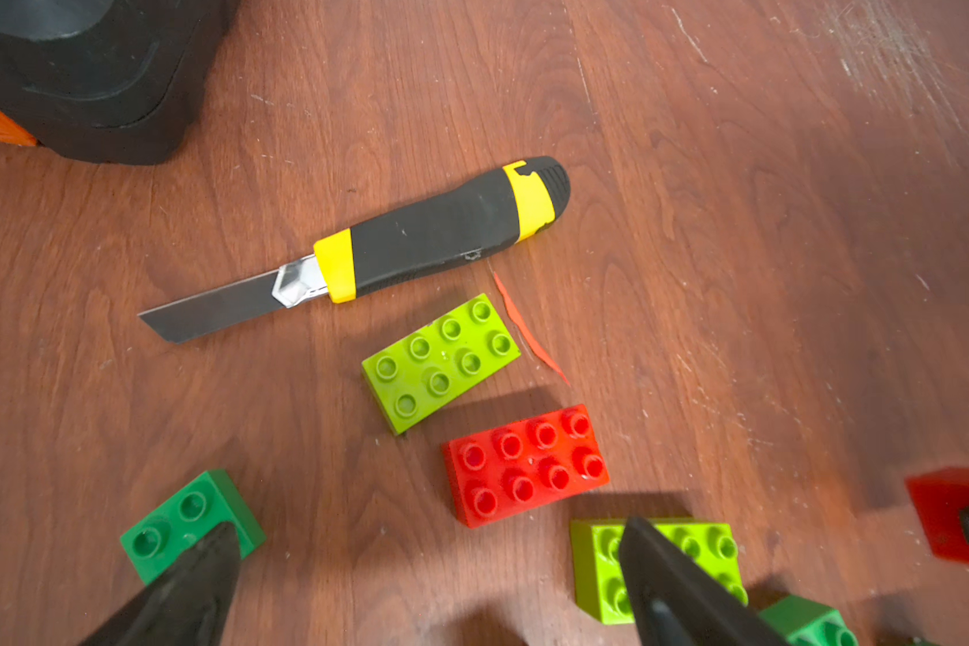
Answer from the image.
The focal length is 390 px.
The green square located at x=171, y=523, relative to the gripper: left side or right side?
Left
Along the gripper's pointing direction, how far is the fingertip plane from the green square located at x=171, y=523?
0.026 m
